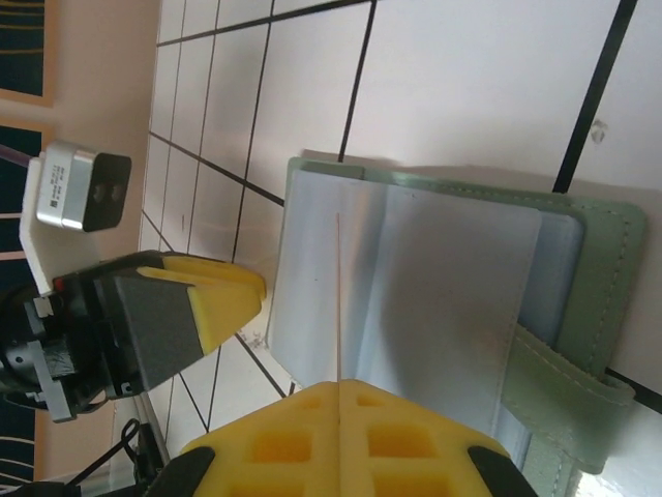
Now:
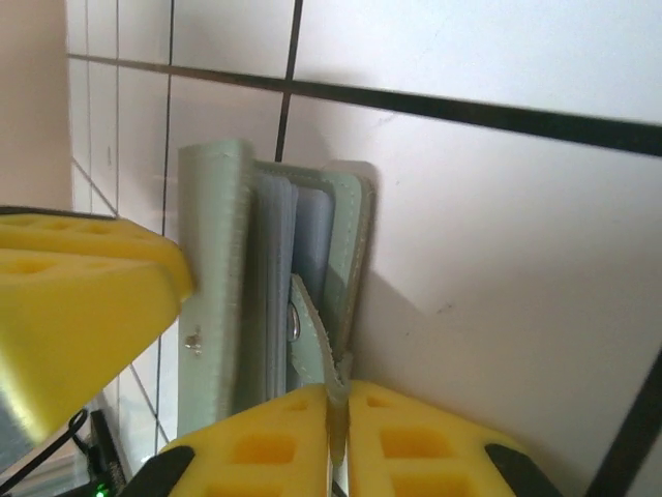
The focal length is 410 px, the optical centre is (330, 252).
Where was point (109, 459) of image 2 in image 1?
[155, 464]
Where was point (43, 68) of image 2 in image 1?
[127, 138]
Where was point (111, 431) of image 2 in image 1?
[157, 441]
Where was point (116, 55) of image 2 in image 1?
[198, 153]
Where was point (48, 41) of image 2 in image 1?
[133, 118]
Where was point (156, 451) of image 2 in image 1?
hidden
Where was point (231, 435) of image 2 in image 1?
on the gripper
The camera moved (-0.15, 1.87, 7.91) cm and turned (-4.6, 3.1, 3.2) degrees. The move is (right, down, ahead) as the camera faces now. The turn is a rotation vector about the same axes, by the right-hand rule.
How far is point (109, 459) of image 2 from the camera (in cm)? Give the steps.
In image 1: (155, 464)
Lens distortion: small
Without the rotation = (155, 464) rotated by (4.6, -3.1, -3.2) degrees = (147, 438)
Disparity in x = 147 - 109 = 38 px
Pixels from centre = 147 - 330 = -183 px
Depth = (focal length * move right - pixels from centre * move ahead) / disparity = (410 * (-0.15) - (-183) * 7.91) / 38 = (-61.5 - (-1447.53)) / 38 = 1386.03 / 38 = 36.5 cm
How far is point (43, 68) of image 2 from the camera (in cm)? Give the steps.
In image 1: (127, 138)
Lens distortion: small
Without the rotation = (127, 138) rotated by (4.6, -3.1, -3.2) degrees = (85, 111)
Disparity in y = 111 - 68 = 43 px
Pixels from centre = 111 - 252 = -141 px
Depth = (focal length * move down - pixels from centre * move ahead) / disparity = (410 * 1.87 - (-141) * 7.91) / 43 = (766.7 - (-1115.31)) / 43 = 1882.01 / 43 = 43.8 cm
